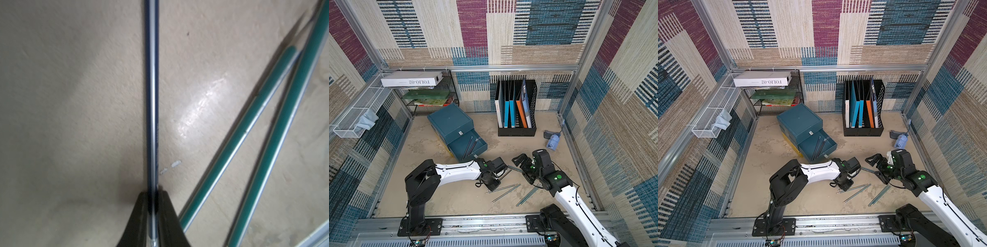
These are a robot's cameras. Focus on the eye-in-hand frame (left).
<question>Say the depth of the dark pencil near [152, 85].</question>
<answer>approx. 6.7 centimetres</answer>
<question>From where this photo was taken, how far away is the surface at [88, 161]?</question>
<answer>approx. 7.2 centimetres</answer>
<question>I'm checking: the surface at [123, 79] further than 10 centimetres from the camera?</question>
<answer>no</answer>
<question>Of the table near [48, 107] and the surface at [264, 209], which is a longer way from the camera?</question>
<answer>the surface at [264, 209]</answer>
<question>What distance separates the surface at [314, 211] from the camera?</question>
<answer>approx. 11.3 centimetres</answer>
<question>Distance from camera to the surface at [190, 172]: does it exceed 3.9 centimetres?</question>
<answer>yes</answer>
